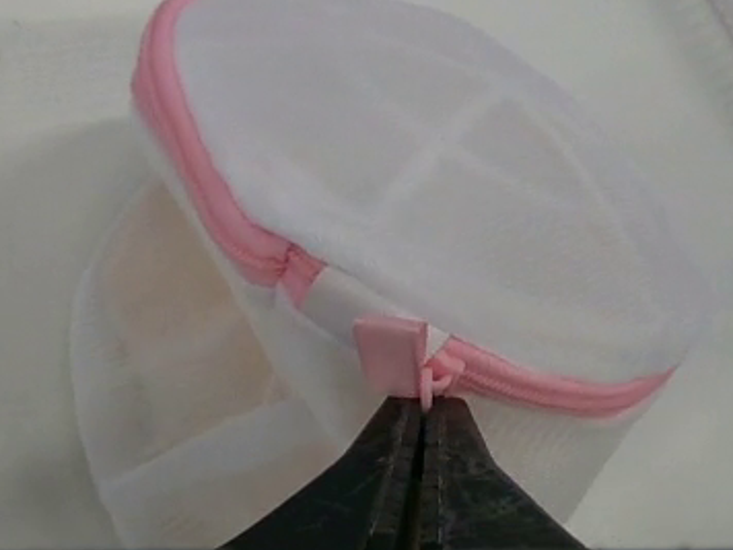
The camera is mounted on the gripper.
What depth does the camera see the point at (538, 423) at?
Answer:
around 15.1 centimeters
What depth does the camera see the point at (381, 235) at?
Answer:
around 14.8 centimeters
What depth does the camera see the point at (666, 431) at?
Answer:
around 37.6 centimeters
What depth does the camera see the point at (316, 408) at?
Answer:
around 15.5 centimeters
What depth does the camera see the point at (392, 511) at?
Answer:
around 8.8 centimeters
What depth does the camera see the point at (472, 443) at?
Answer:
around 11.1 centimeters
